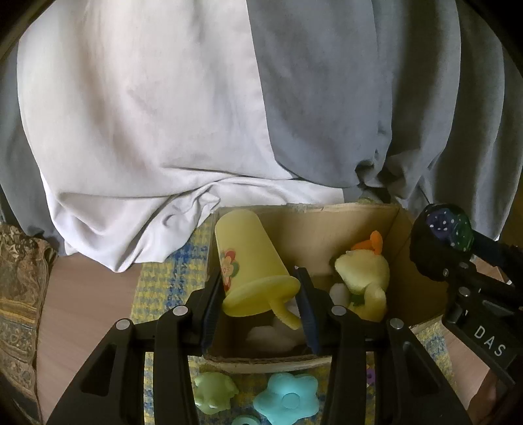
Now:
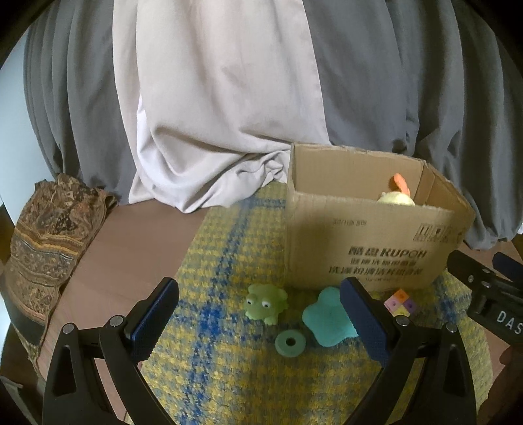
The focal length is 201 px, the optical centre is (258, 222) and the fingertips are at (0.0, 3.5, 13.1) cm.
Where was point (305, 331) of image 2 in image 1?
[258, 416]
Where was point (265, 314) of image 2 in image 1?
[215, 411]
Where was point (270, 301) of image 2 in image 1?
[217, 404]
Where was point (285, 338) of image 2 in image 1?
[241, 424]
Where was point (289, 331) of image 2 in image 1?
[243, 418]
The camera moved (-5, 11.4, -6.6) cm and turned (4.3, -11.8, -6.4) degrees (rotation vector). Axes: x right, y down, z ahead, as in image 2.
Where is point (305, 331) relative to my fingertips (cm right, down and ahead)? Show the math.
In image 1: (258, 416)
Lens distortion: too large to triangulate
Depth by eye ≈ 21.1 cm
Right of the camera ≈ 5.6 cm
Down from the camera ≈ 13.1 cm
From the fingertips = (right, down, depth) − fingertips = (5.6, 13.1, 21.1) − (0.0, 3.5, 13.1) = (5.6, 9.6, 8.0) cm
Is that point where the fingertips would close? no
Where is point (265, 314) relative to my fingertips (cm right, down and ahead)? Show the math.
In image 1: (215, 411)
Lens distortion: too large to triangulate
Depth by eye ≈ 20.4 cm
Right of the camera ≈ 0.8 cm
Down from the camera ≈ 10.1 cm
From the fingertips = (right, down, depth) − fingertips = (0.8, 10.1, 20.4) − (0.0, 3.5, 13.1) = (0.8, 6.6, 7.3) cm
Is that point where the fingertips would close? no
